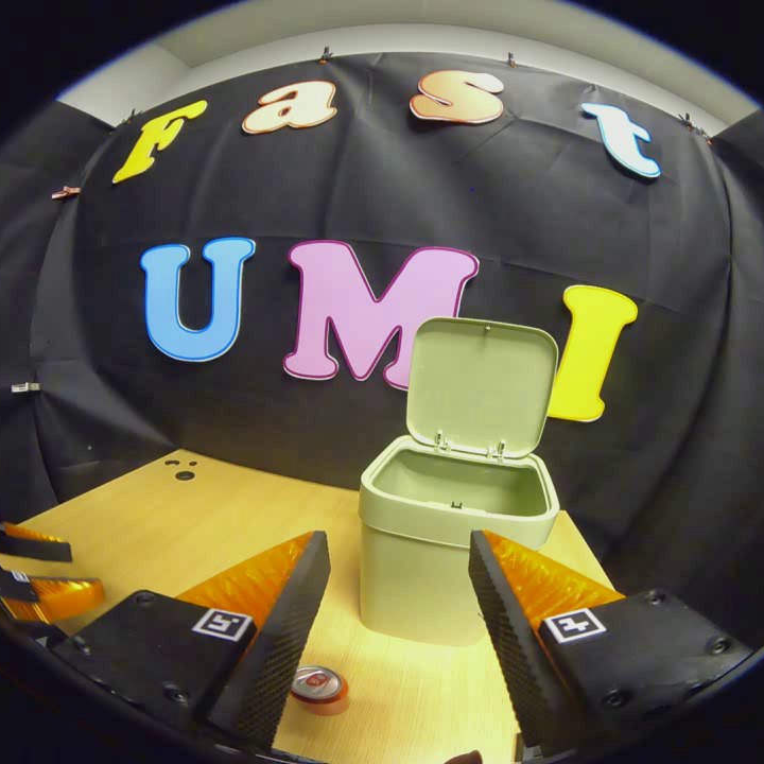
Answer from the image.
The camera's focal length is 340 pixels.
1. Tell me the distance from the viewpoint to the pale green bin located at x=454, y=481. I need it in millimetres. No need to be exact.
502
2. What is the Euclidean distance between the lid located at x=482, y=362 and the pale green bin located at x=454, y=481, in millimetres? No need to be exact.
210
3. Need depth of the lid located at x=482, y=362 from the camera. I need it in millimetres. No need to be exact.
445
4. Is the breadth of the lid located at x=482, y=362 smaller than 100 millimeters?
no
